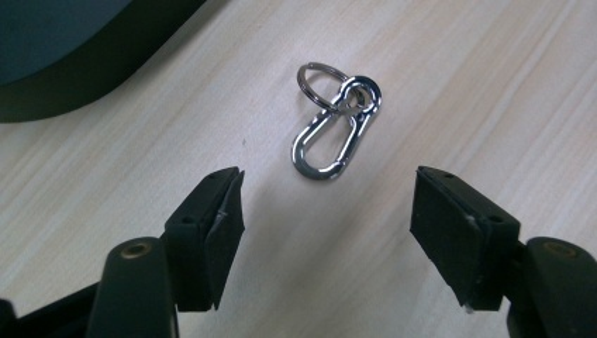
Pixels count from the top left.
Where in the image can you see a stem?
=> I can't find the stem in this picture.
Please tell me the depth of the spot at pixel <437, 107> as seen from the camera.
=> About 13.6cm.
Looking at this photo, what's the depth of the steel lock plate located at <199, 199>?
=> I don't see any steel lock plate in this image.
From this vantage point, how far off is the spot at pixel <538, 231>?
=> About 13.1cm.
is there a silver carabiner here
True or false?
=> True.
